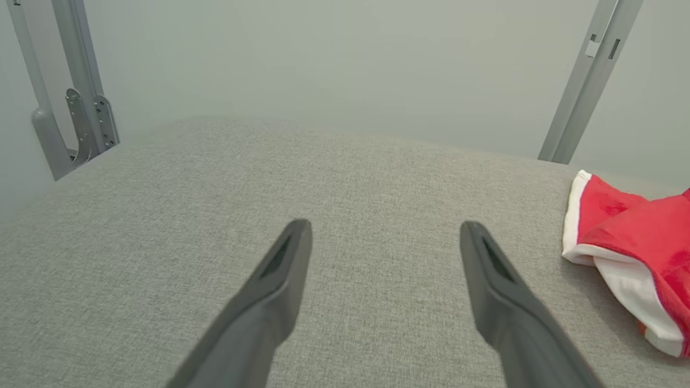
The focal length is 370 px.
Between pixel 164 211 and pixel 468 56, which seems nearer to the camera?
pixel 164 211

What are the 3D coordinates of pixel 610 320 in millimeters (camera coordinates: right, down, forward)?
(179, 85, 231)

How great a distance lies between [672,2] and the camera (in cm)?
59.8

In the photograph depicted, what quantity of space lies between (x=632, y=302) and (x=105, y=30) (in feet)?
3.162

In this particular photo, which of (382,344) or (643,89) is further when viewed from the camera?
(643,89)

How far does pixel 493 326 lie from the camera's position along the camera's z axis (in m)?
0.078

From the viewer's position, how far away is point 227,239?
27.7cm

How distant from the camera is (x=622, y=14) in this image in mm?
623

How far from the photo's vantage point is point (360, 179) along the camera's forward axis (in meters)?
0.360

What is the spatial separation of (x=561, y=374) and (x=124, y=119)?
1.007m

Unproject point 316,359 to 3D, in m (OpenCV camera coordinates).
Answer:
(-0.016, 0.092, 0.202)

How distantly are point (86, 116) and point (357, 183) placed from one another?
759mm

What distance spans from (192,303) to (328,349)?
8.9 centimetres

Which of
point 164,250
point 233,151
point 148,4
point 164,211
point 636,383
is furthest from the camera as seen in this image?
point 148,4

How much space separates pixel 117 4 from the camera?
753 millimetres

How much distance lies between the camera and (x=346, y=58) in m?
0.736

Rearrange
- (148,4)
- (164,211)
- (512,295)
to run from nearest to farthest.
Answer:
1. (512,295)
2. (164,211)
3. (148,4)

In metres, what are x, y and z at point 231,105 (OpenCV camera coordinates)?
(-0.243, -0.191, 0.823)

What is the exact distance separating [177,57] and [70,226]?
60.3cm

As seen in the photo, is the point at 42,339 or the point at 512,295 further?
the point at 42,339

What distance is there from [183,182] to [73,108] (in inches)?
25.21

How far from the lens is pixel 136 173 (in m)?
0.359

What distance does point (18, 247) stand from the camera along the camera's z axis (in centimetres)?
26.3
